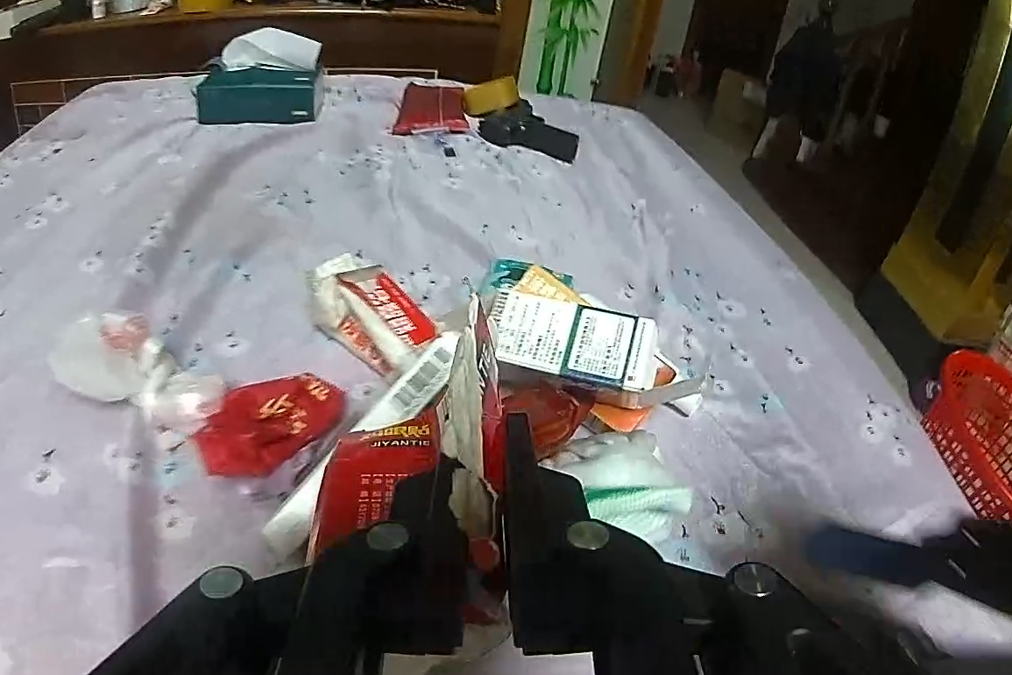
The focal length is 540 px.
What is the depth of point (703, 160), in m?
2.947
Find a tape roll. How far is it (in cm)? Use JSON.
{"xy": [492, 95], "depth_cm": 64.0}
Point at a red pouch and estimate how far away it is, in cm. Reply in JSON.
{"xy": [429, 108], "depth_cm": 62.7}
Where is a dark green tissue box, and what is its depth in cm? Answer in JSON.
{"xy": [259, 92], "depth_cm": 54.0}
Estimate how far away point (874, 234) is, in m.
2.051
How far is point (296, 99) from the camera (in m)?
0.554
